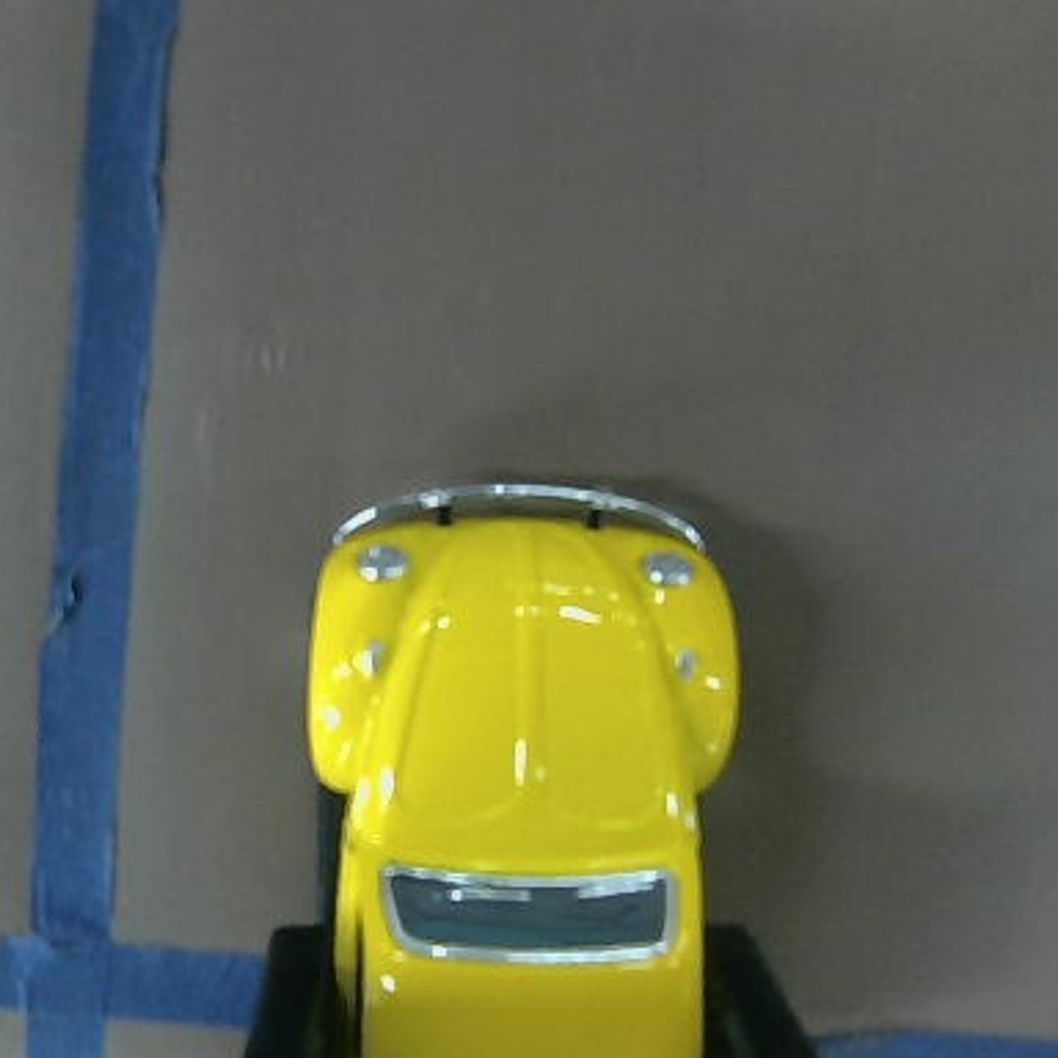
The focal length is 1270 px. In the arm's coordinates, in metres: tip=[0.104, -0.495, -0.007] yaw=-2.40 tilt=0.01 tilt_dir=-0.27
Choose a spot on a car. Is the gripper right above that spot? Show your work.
Car: pixel (522, 643)
Spot straight below the gripper: (508, 1002)
Error right in the image ≈ 0.001 m
Error up in the image ≈ 0.050 m
Image right, in the arm's axes = (cos(yaw), sin(yaw)) = (cos(-2.40), sin(-2.40)) = (-0.737, -0.675)
Image up, in the arm's axes = (-sin(yaw), cos(yaw)) = (0.675, -0.737)
Move = error right * image right + error up * image up = 0.001 * (-0.737, -0.675) + 0.050 * (0.675, -0.737) = (0.033, -0.038) m
New position = tip + move = (0.104, -0.495) + (0.033, -0.038) = (0.137, -0.533) m
Distance to move = sqrt(0.033^2 + (-0.038)^2) = 0.050 m
Lined up (within 0.02 m)? 0.050 >= 0.02, so no
